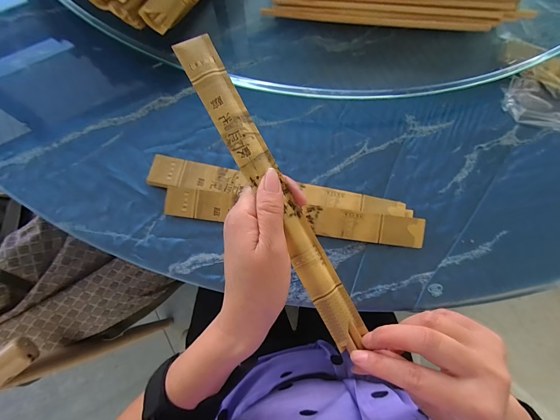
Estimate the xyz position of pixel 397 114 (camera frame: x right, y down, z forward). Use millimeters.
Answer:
(139, -113, 355)

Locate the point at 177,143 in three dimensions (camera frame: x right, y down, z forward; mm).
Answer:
(-114, -74, 335)

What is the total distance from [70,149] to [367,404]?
1.287 feet

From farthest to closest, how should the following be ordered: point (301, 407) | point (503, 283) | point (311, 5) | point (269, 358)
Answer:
point (269, 358)
point (311, 5)
point (503, 283)
point (301, 407)

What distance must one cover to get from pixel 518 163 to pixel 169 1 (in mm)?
421

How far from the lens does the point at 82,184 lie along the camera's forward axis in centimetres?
31.7

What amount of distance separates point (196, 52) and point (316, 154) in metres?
0.162

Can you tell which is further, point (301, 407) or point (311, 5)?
point (311, 5)

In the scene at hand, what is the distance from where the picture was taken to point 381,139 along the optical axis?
0.344 meters

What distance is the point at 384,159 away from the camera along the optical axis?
33.9cm

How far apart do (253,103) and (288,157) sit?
0.264 feet

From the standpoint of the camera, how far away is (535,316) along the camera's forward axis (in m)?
0.587

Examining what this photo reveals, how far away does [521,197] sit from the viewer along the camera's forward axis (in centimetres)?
33.4

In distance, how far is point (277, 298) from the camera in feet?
0.684

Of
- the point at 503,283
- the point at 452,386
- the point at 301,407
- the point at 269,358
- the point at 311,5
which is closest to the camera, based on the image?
the point at 452,386

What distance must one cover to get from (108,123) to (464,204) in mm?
404

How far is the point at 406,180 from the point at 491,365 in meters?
0.192

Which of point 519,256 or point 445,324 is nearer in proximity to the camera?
point 445,324

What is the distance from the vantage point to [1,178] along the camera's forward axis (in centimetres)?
31.9

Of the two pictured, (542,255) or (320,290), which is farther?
(542,255)

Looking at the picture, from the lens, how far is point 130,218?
31.0 cm

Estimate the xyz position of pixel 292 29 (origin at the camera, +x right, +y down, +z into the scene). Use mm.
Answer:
(15, -217, 361)

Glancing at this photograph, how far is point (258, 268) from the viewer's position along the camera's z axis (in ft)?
0.667
